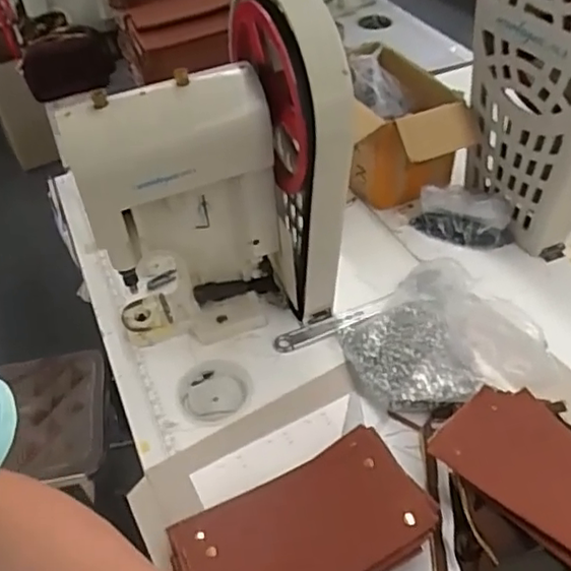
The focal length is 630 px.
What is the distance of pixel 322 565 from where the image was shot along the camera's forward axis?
0.672 m

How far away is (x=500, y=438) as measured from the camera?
0.724 metres

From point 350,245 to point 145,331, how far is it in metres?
0.389

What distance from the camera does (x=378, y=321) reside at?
86.8 cm

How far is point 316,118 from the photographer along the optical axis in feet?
2.456

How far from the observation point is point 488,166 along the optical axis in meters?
1.067

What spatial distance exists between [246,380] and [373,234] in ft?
1.212

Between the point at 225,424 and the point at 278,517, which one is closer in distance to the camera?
the point at 278,517

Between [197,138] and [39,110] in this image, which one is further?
[39,110]

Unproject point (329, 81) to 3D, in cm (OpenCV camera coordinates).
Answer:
(5.1, -23.7, 72.4)

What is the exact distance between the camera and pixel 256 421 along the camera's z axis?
33.09 inches

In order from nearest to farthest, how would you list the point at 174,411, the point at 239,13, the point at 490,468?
the point at 490,468, the point at 239,13, the point at 174,411

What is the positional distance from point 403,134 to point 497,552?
2.181ft

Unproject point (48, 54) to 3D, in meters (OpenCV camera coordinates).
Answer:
(-0.550, -0.536, 1.402)

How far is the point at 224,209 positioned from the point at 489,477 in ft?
1.498

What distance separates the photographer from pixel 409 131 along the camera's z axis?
106.8 centimetres

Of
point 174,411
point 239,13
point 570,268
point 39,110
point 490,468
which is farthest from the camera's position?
point 39,110

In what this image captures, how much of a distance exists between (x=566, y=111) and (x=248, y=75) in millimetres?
433

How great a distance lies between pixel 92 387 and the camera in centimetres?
121.9

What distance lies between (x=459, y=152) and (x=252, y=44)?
0.414m

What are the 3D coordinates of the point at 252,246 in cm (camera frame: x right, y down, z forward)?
(-4.8, -5.6, 89.7)

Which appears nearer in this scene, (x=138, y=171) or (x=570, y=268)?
(x=138, y=171)

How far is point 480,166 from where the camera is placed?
1.071 metres
